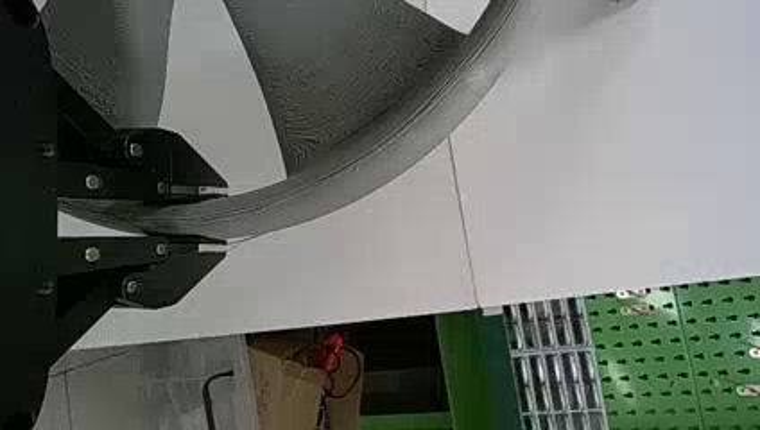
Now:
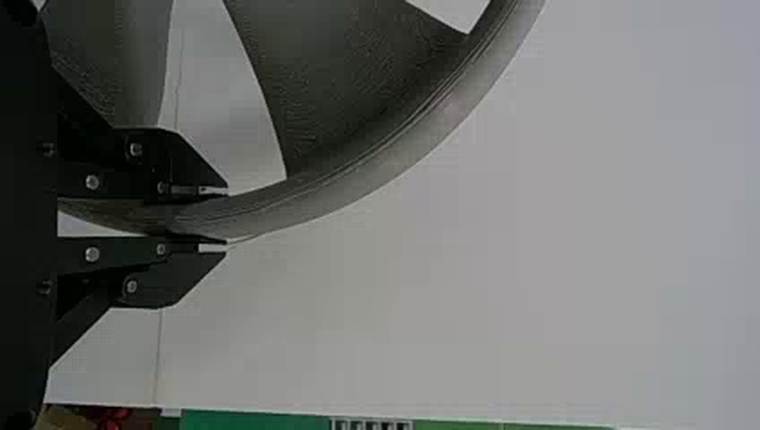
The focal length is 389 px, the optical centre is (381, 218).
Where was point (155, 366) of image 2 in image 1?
[470, 270]
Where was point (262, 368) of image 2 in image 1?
[584, 252]
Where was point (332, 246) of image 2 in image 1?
[634, 120]
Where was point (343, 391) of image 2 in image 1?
[679, 259]
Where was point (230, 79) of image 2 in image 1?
out of view
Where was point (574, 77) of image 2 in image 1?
out of view
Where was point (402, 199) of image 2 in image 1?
[706, 55]
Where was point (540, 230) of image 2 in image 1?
out of view
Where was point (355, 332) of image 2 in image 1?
[680, 199]
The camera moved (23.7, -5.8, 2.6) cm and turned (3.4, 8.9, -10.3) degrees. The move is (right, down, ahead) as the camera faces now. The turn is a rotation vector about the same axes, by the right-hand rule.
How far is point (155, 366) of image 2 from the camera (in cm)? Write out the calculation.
Match in image 1: (470, 270)
Lens distortion: small
Corrected for the turn = (470, 270) rotated by (-3.4, -8.9, 10.3) degrees = (396, 302)
Shift in x = 396 - 155 = 241 px
Pixels from centre = 396 - 381 = 15 px
Depth = (focal length × move right - pixels from centre × move ahead) / shift = (389 × 23.7 - 15 × 2.6) / 241 = (9219.3 - 39) / 241 = 9180.3 / 241 = 38.1 cm
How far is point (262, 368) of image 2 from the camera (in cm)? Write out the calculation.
Match in image 1: (584, 252)
Lens distortion: small
Corrected for the turn = (584, 252) rotated by (-3.4, -8.9, 10.3) degrees = (503, 301)
Shift in x = 503 - 262 = 241 px
Pixels from centre = 503 - 381 = 122 px
Depth = (focal length × move right - pixels from centre × move ahead) / shift = (389 × 23.7 - 122 × 2.6) / 241 = (9219.3 - 317.2) / 241 = 8902.1 / 241 = 36.9 cm
